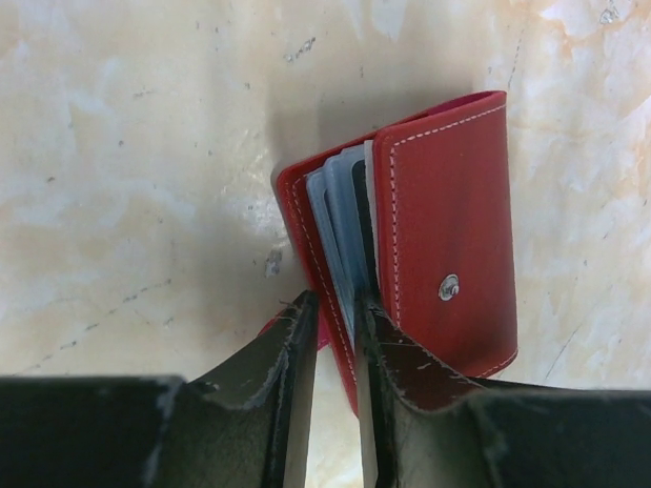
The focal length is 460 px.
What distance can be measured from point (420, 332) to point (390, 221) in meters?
0.039

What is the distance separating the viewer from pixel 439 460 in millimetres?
42

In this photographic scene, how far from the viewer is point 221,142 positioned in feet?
0.417

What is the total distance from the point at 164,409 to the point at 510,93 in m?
0.176

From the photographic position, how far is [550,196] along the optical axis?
19.7 centimetres

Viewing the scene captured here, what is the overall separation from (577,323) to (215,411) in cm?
24.3

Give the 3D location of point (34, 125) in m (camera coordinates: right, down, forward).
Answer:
(-0.069, -0.028, 0.107)

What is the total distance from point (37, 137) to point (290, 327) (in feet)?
0.247

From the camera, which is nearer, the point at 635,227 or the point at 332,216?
the point at 332,216

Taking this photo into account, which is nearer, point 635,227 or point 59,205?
point 59,205

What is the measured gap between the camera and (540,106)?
0.180m

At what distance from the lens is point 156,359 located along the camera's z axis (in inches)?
5.32

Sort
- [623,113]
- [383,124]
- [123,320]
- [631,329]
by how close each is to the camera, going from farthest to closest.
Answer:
[631,329], [623,113], [383,124], [123,320]

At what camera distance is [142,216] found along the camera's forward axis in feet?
0.403

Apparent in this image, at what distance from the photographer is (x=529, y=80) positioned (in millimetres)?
174

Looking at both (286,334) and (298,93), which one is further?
(298,93)

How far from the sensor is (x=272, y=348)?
94mm

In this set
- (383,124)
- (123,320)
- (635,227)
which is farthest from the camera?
(635,227)

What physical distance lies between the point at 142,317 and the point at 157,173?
0.041 m

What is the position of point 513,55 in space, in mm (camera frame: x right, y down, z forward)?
(70, -70, 167)

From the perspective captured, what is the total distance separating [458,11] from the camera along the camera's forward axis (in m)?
0.151

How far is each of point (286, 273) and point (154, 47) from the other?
7.4cm

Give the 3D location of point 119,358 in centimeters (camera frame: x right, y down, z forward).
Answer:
(-5.9, 3.3, 13.0)
